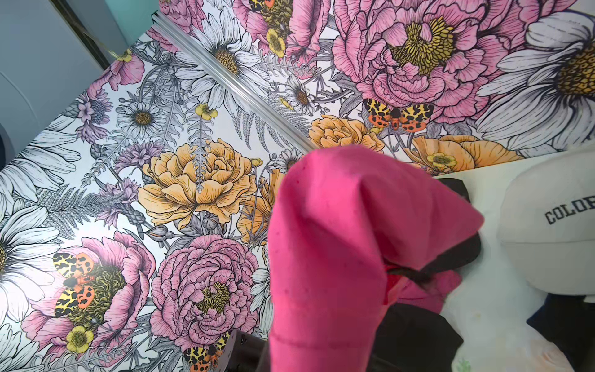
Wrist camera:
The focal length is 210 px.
1. How far back from the lens is point (497, 40)? A rough figure will do.
0.31 m.
2. I'd like to know the distance between point (109, 335) and point (475, 111). A rough figure will do.
0.99 m.
3. I want the one farther from the camera, point (522, 352) or point (475, 111).
Point (475, 111).
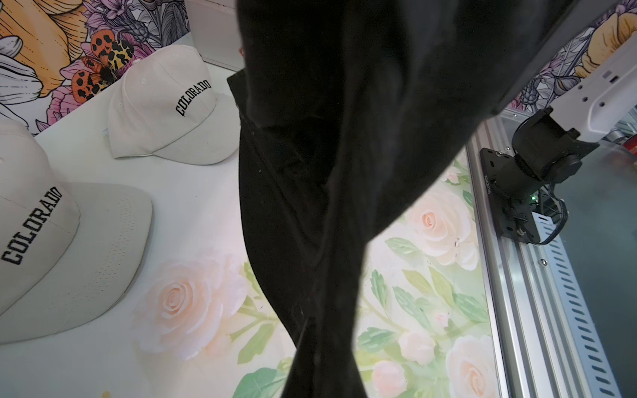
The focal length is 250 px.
4. How far back from the lens is point (134, 195)? A rough figure will do.
0.35 m.
5. I'd like to know the distance between point (47, 168) and point (483, 201). A rough figure will do.
0.63 m.
6. I want the one farther from the camera, point (70, 189) or point (195, 10).
Point (195, 10).
